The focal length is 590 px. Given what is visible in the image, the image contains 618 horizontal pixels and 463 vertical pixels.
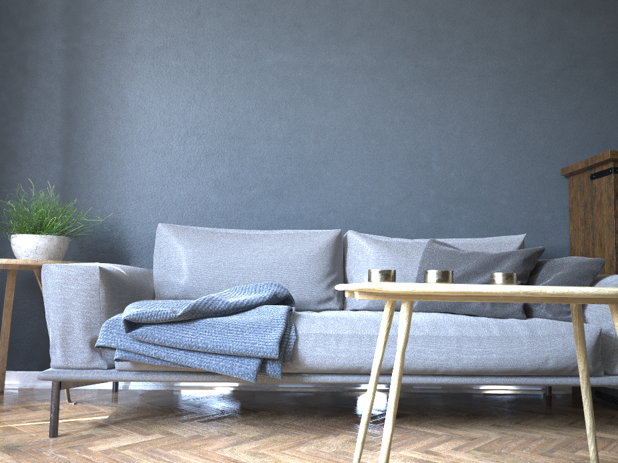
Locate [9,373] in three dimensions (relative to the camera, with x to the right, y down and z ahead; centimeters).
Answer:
(-146, 69, 287)

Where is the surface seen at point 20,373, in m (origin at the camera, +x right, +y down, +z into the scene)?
(-1.41, 0.69, 2.87)

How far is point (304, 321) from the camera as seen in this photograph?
2.16 meters

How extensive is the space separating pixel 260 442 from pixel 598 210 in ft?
6.37

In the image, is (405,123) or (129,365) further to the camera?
(405,123)

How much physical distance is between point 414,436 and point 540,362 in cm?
52

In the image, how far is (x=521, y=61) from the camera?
3192 millimetres

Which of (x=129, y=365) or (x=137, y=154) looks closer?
(x=129, y=365)

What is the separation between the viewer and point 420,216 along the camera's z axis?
121 inches

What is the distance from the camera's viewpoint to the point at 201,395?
278 centimetres

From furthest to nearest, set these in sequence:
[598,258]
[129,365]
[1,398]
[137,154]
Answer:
[137,154], [1,398], [598,258], [129,365]

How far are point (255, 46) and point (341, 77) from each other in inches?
19.0

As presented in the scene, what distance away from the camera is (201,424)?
2.22 metres

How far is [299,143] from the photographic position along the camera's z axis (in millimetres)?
3070

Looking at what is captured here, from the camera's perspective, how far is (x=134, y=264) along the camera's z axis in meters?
2.96

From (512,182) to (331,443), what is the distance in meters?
1.80

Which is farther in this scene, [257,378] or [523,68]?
[523,68]

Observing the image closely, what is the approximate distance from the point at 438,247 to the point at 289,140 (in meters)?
0.98

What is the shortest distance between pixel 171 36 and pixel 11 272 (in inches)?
55.8

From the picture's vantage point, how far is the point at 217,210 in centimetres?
301

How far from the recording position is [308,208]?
3.04 m

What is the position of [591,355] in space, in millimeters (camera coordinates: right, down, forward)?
(1006, 442, 2117)

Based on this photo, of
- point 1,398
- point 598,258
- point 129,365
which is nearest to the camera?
point 129,365
